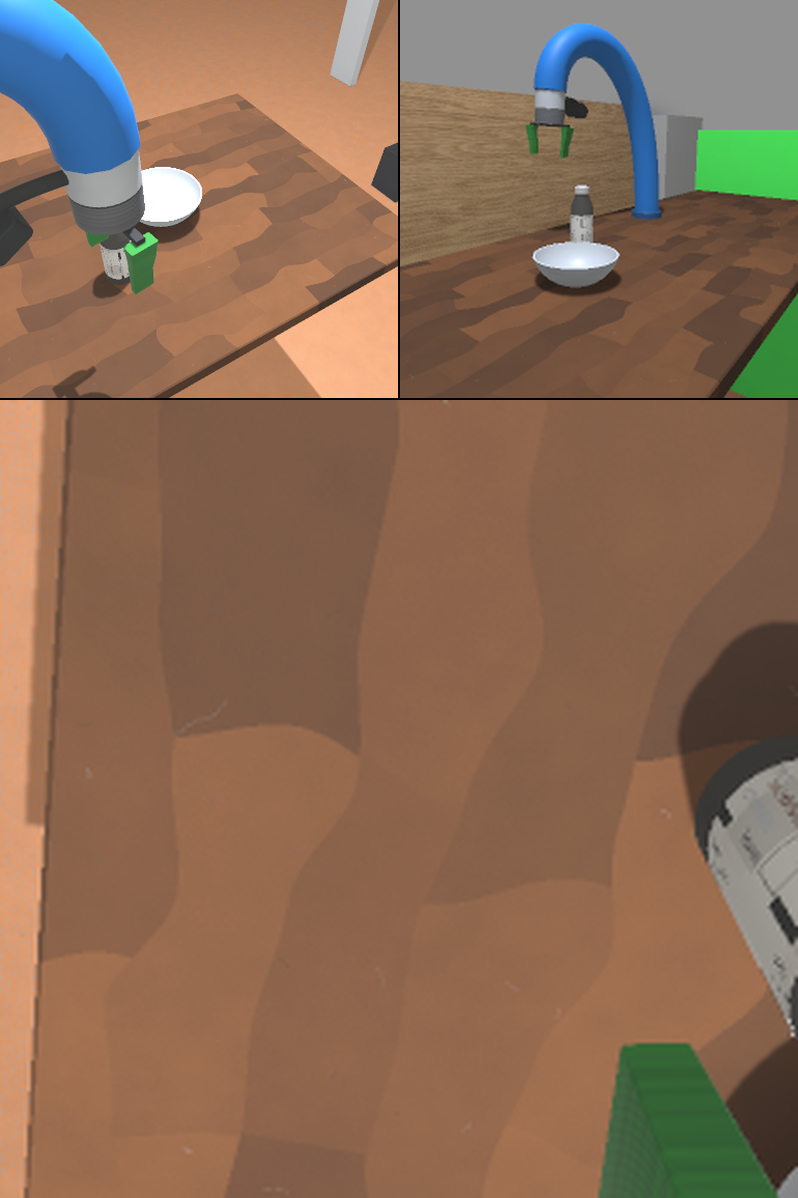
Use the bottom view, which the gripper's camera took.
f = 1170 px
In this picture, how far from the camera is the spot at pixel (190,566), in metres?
0.297
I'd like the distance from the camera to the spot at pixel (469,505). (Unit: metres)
0.292
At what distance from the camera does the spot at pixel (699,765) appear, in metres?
0.327
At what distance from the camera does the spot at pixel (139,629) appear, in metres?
0.304
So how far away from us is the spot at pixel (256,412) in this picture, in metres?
0.281
